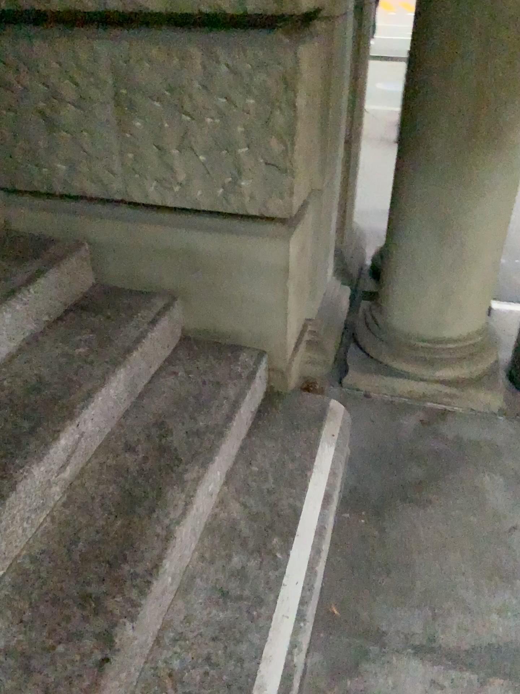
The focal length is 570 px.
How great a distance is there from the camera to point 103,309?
1.83m

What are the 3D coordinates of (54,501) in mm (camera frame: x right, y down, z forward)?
(-481, 380, 1347)

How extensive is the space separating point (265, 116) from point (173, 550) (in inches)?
44.4

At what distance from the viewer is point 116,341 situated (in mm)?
1677

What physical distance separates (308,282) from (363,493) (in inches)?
30.9

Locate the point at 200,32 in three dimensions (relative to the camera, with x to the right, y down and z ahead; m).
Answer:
(-0.15, -0.81, 1.51)

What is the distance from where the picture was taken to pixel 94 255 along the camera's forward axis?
192 cm

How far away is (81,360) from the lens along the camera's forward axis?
5.20 feet

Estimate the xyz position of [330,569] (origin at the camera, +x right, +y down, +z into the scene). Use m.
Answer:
(0.19, 0.62, 1.56)

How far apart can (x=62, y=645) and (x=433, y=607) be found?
0.92 meters

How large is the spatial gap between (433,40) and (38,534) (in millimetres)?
1682

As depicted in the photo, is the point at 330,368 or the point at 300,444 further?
the point at 330,368

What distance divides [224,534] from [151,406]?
42 centimetres

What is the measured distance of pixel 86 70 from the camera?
1.59 m

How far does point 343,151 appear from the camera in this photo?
252cm

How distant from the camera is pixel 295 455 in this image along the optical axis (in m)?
1.71

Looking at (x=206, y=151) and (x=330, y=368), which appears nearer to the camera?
(x=206, y=151)

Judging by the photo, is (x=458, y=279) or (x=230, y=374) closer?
(x=230, y=374)

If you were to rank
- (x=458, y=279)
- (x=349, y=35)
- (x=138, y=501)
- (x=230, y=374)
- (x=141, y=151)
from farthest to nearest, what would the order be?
(x=349, y=35), (x=458, y=279), (x=230, y=374), (x=141, y=151), (x=138, y=501)

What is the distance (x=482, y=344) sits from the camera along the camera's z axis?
7.05 ft

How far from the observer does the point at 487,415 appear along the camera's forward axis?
211 cm

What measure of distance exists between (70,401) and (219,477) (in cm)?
46

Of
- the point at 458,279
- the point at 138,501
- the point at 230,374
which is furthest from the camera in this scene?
the point at 458,279
